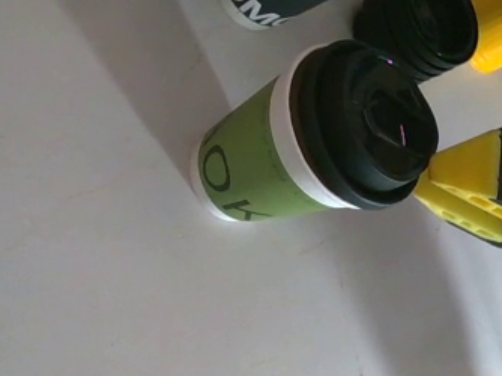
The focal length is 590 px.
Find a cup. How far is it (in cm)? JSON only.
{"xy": [337, 134], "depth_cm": 28.4}
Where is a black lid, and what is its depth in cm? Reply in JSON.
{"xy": [367, 137], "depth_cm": 29.1}
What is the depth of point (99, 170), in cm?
33.3
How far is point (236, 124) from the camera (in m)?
0.33
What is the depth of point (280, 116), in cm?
28.7
